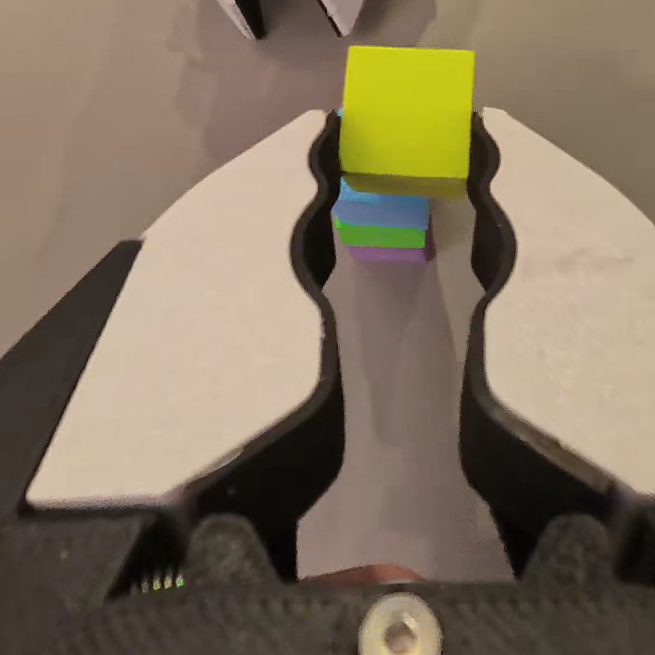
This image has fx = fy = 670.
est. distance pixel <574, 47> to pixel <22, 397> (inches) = 9.0
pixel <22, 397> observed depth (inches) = 3.1
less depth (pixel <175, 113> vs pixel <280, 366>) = pixel <280, 366>
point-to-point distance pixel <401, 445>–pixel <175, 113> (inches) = 5.8
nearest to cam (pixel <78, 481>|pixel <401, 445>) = pixel <78, 481>
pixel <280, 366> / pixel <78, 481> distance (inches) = 0.9
